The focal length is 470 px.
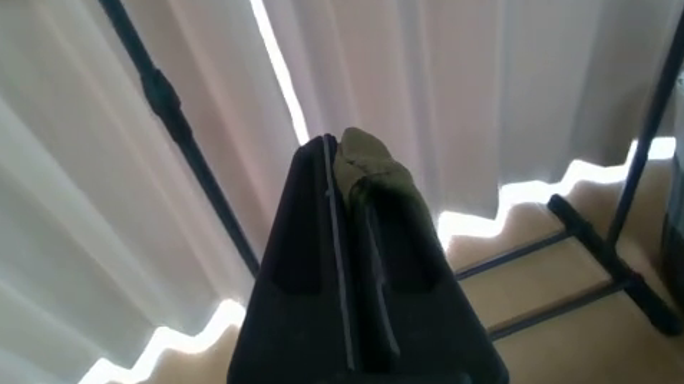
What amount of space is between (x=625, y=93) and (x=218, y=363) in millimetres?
1160

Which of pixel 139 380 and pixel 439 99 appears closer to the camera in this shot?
pixel 439 99

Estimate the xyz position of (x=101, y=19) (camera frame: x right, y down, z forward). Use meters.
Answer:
(-0.315, -0.226, 0.572)

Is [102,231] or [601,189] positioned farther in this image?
[601,189]

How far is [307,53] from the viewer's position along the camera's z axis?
719 mm

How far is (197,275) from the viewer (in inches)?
41.95

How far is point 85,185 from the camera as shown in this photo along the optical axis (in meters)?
0.741

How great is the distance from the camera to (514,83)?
3.161 ft

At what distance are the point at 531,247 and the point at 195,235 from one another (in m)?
0.811

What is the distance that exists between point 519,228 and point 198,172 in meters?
0.933

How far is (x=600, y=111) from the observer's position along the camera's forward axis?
3.624 ft

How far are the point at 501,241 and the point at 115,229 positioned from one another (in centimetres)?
92.1

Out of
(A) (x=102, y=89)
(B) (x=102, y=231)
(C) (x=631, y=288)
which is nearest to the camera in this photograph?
(A) (x=102, y=89)

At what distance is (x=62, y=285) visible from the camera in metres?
0.939

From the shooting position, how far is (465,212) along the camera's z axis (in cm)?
121.9

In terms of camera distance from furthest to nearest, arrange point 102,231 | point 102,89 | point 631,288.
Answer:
point 631,288 → point 102,231 → point 102,89

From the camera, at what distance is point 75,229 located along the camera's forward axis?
86.6 cm

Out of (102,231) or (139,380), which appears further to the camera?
(139,380)

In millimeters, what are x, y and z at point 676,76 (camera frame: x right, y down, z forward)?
(517, -181, 762)

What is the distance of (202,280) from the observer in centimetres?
109.2

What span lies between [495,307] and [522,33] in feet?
2.033

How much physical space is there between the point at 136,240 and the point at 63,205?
0.499ft

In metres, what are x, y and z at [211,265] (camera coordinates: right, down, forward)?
(-0.298, 0.165, 1.043)
